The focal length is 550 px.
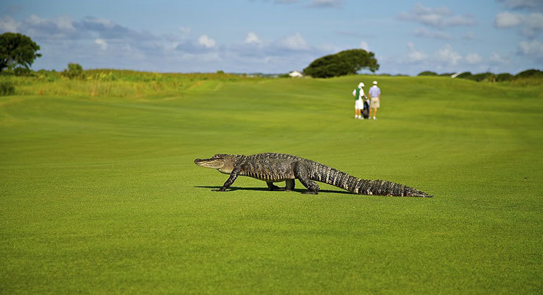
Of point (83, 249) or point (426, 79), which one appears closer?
point (83, 249)

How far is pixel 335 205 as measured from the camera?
8.08 metres

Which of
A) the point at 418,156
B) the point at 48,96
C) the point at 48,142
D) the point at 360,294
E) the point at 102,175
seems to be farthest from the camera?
the point at 48,96

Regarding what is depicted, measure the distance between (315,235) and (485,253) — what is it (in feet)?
5.79

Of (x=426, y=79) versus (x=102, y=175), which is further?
(x=426, y=79)

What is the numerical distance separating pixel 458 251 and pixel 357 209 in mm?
2178

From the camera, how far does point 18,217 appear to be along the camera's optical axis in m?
7.12

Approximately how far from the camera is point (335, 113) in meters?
37.5

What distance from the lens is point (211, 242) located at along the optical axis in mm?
5809

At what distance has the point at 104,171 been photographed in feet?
41.6

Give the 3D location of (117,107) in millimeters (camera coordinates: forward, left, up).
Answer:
(33719, 9425, 2458)

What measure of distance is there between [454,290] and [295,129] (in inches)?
885

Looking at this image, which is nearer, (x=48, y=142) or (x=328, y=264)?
(x=328, y=264)

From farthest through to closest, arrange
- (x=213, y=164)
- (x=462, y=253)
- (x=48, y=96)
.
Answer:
(x=48, y=96)
(x=213, y=164)
(x=462, y=253)

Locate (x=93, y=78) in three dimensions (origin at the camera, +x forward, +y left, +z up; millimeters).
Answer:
(49938, 16162, 6245)

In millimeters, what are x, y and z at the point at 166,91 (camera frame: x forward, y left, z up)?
(52750, 10088, 5326)

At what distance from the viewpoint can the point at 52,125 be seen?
24.2 m

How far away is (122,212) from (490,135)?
21116mm

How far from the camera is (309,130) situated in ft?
86.4

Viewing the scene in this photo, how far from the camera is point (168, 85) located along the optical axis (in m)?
59.8

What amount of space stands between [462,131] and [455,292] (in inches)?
912

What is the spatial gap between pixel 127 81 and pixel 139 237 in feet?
180

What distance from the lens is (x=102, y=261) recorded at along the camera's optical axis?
5.17 meters
